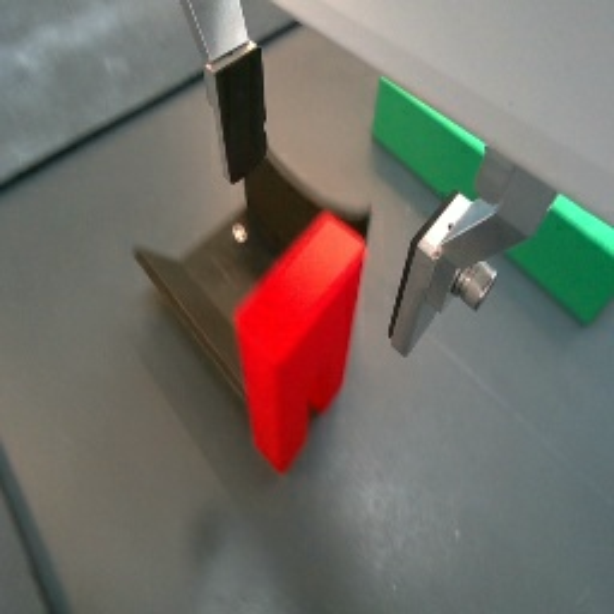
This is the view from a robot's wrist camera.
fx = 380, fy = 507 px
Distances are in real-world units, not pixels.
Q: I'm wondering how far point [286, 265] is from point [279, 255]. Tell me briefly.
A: They're about 130 mm apart.
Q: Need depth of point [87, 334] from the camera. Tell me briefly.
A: Around 270 mm.
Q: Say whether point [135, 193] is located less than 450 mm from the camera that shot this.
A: Yes
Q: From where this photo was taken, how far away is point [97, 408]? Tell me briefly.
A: It's 244 mm away.
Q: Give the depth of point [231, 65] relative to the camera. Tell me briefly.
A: Depth: 145 mm.
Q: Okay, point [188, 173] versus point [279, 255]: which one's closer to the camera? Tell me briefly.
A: Point [279, 255] is closest.
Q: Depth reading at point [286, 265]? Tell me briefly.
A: About 169 mm.
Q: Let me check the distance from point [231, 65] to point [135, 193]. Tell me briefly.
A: Roughly 231 mm.
